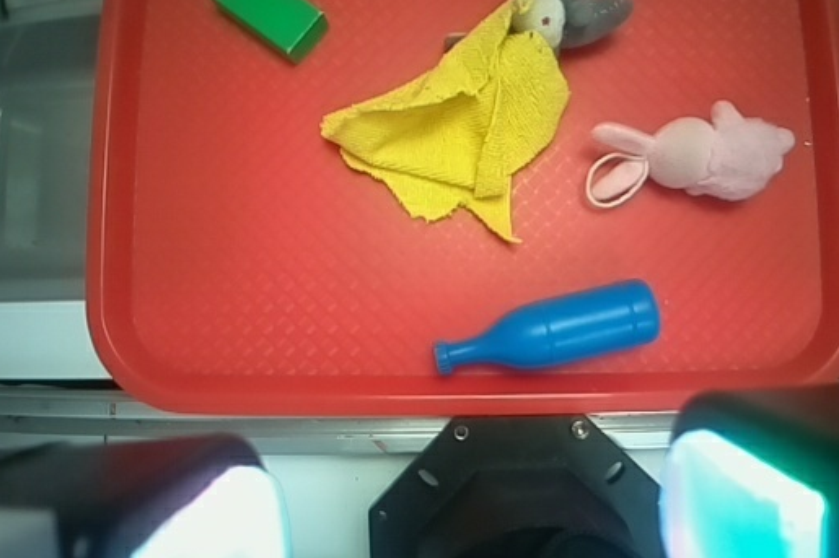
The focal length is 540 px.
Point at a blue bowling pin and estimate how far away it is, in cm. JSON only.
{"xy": [553, 327], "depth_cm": 25.5}
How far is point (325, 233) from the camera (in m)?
0.281
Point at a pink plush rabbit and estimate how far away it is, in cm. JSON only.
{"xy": [699, 153], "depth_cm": 25.9}
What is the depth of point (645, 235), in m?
0.284
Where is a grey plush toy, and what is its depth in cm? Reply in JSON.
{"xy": [577, 0], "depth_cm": 25.4}
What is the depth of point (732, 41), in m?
0.293
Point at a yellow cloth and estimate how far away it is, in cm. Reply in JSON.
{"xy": [455, 127], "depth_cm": 26.6}
